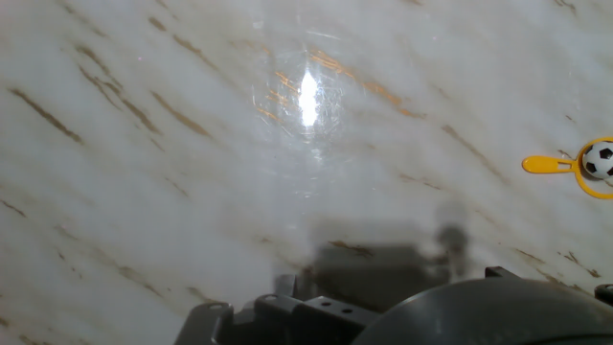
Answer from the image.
### What is the depth value of point (238, 230), in m? Round it. Answer in JSON.
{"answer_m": 0.42}

### Is point (237, 195) in excess of 0.97 m from the lens? Answer in JSON.
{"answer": false}

### Report the point-to-point distance between point (554, 130) and point (498, 165). Answer in m. Round it. Answer in JSON.
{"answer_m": 0.06}

### Point (214, 269) closer than 0.72 m to the lens? Answer in JSON.
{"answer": true}

### What's the depth of point (498, 165) in this frame, in m? Round it. Answer in JSON.
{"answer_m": 0.42}

### Tell me how far it is between point (209, 165) and point (355, 181). Answer in m. Round it. Answer in JSON.
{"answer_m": 0.14}

